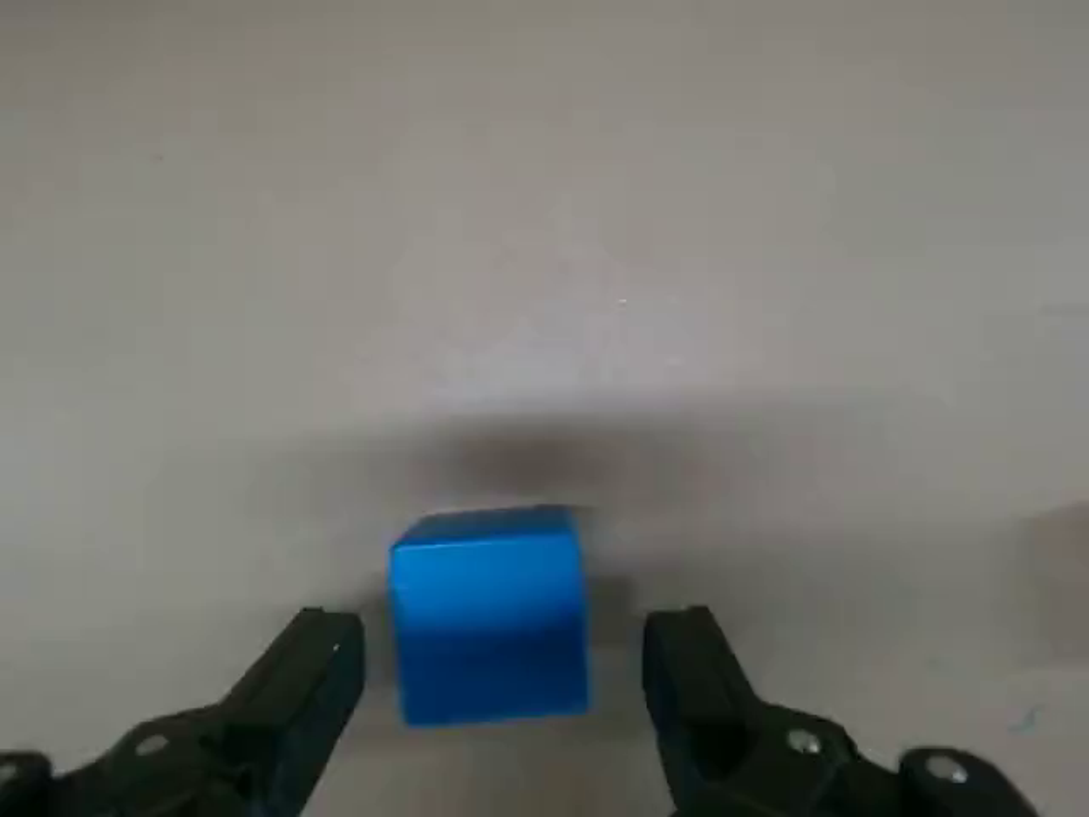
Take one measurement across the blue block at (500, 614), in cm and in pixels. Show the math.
True size ≈ 4.9 cm
Edge pixels: (395, 624), (586, 606)
Size in pixels = √((586 - 395)² + (624 - 606)²) = 192 px
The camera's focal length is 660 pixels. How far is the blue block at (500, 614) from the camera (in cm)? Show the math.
Depth = focal length × true size / size in pixels = 660 × 4.9 / 192 = 16.8 cm
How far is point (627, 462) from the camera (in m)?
0.216
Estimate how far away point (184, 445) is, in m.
0.215
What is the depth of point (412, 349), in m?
0.216
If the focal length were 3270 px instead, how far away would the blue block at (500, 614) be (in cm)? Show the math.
Depth = focal length × true size / size in pixels = 3270 × 4.9 / 192 = 83.5 cm
